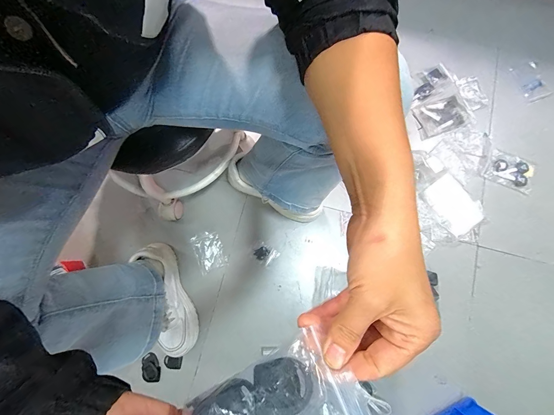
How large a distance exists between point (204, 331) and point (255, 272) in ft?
0.573

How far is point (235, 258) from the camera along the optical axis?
0.642 m

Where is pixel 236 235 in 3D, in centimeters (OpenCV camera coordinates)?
(-10.0, 6.9, 65.3)

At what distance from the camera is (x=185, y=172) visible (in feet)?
2.247

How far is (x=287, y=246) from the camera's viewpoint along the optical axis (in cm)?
65.6

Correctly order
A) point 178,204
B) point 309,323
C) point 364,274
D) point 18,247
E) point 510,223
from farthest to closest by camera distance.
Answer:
1. point 510,223
2. point 178,204
3. point 18,247
4. point 309,323
5. point 364,274

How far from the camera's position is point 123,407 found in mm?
172

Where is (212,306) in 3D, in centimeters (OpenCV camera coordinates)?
(-15.1, 23.5, 61.9)

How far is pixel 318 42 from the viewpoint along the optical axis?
20.4 cm

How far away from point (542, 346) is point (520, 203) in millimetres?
356

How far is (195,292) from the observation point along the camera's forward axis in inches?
24.59

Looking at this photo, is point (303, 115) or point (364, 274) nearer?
point (364, 274)

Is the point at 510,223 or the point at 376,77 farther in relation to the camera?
the point at 510,223

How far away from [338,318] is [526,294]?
0.750 meters

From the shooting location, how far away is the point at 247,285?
63.5 centimetres

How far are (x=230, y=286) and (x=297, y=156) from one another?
405mm

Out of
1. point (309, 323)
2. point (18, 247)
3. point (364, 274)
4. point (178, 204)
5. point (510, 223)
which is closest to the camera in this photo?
point (364, 274)

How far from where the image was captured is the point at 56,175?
0.317 meters

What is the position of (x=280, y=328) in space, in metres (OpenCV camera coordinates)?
(0.009, 0.284, 0.615)

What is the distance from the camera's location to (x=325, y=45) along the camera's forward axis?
0.659 feet

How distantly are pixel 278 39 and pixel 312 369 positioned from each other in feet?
0.978

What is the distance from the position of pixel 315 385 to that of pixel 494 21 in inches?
46.92

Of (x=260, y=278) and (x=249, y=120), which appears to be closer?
(x=249, y=120)
